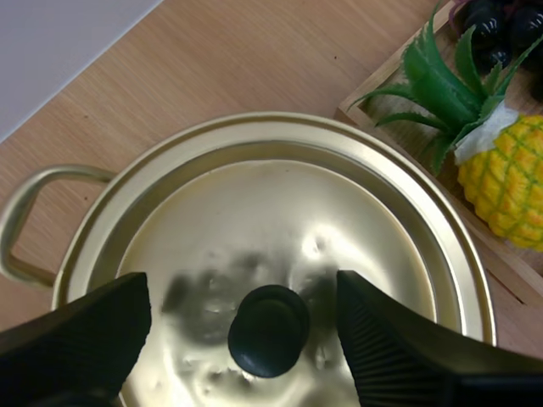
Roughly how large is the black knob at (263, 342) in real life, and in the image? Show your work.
Actual size ~ 3.3 cm
Endpoints: (250, 373), (288, 289)
Size in pixels = sqrt((288 - 250)**2 + (373 - 289)**2) = 92 px
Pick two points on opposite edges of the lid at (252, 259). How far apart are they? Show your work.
Actual size ~ 16.3 cm
Endpoints: (64, 259), (478, 259)
Size in pixels = 478 - 64 = 414 px
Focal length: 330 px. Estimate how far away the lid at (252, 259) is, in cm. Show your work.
Depth = focal length * actual size / size in pixels = 330 * 16.3 / 414 = 13.0 cm
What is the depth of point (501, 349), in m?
0.062
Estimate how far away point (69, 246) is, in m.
0.131
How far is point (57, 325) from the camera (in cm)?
7.3
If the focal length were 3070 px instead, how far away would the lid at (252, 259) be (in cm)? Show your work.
Depth = focal length * actual size / size in pixels = 3070 * 16.3 / 414 = 120.9 cm
